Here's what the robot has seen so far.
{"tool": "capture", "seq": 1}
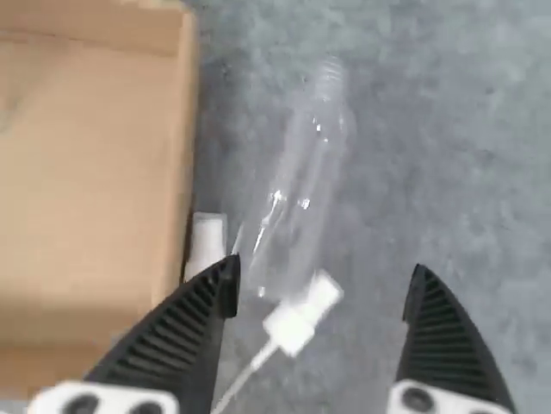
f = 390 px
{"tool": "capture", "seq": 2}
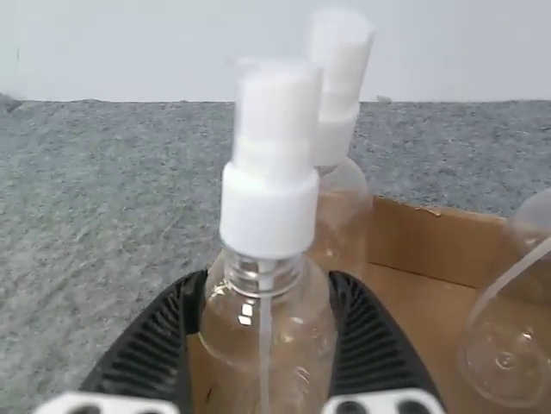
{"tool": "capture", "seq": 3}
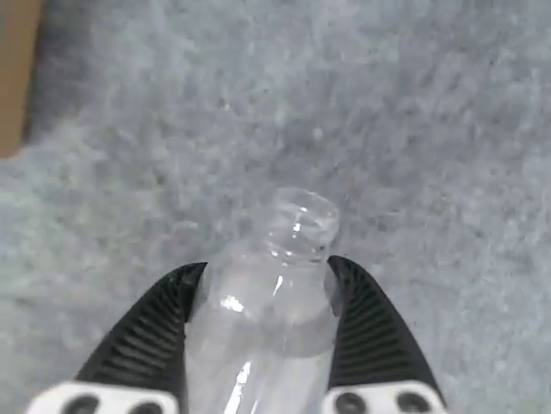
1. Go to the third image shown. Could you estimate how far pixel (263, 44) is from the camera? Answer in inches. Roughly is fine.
6 in.
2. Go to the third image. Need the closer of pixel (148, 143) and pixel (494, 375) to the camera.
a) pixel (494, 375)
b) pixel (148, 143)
b
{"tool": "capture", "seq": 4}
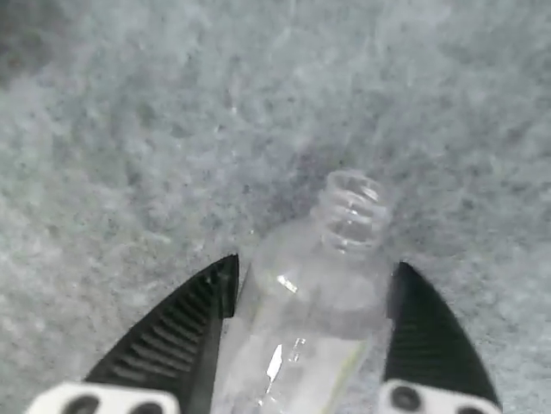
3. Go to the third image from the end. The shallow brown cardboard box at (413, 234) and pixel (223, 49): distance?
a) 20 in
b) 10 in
b
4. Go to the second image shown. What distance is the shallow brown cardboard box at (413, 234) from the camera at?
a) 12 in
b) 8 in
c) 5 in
b
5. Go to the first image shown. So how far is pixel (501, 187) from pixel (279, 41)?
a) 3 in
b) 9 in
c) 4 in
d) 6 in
d
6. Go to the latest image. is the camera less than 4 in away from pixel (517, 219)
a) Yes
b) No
b
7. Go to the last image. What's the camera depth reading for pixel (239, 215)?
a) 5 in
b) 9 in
a
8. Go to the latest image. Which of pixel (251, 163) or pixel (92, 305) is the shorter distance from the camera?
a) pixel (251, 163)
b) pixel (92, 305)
a
